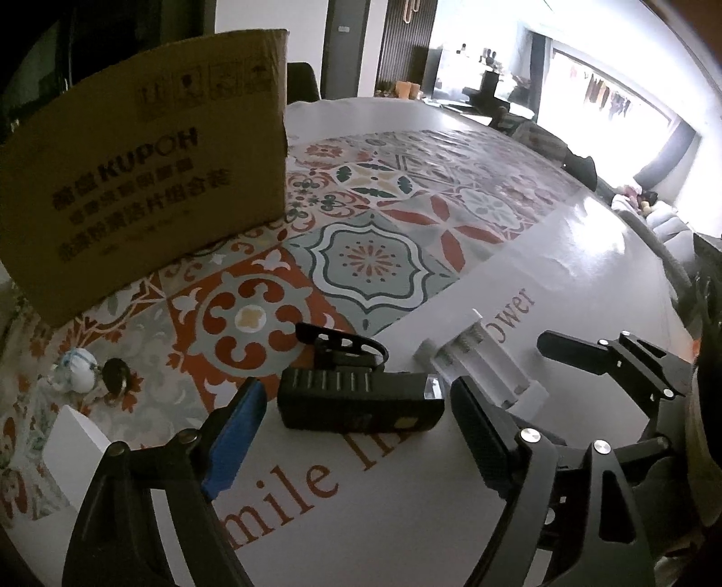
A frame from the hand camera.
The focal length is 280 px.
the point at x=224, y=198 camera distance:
6.6 inches.
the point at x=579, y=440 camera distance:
4.8 inches.
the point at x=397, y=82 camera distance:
78.0 inches.
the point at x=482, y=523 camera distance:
3.8 inches.
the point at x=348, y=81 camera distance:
90.3 inches.
